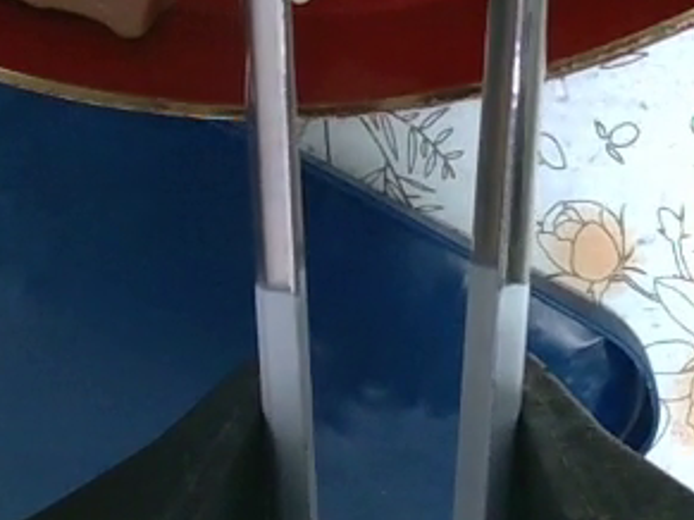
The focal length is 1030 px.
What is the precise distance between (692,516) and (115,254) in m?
0.15

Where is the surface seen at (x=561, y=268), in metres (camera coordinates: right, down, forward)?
(0.043, 0.002, 0.204)

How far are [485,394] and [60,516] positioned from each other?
0.166 feet

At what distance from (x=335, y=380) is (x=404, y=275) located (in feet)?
0.10

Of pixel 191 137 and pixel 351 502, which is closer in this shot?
pixel 191 137

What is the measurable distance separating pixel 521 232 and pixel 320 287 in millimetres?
94

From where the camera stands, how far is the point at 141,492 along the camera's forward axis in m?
0.09

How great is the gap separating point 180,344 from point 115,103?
2.74 inches

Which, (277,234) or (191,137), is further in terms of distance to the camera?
(191,137)

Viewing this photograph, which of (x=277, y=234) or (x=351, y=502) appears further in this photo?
(x=351, y=502)

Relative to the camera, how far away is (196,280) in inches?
8.47

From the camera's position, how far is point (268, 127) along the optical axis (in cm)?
12.0

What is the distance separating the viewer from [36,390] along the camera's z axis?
235 millimetres

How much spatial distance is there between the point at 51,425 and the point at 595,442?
0.547 ft

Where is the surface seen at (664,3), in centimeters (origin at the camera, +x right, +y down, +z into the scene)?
(4.8, -3.9, 15.1)

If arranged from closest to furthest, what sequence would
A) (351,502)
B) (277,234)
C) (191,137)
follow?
1. (277,234)
2. (191,137)
3. (351,502)

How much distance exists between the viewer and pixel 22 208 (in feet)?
0.70

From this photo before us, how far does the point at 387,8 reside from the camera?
6.81 inches

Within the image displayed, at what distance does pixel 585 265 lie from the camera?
20.2 centimetres

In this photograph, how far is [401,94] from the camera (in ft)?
0.53

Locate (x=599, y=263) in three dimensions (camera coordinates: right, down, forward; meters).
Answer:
(0.051, 0.001, 0.202)

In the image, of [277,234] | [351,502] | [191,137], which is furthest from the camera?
[351,502]

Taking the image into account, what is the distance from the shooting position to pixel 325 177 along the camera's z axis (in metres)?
0.20
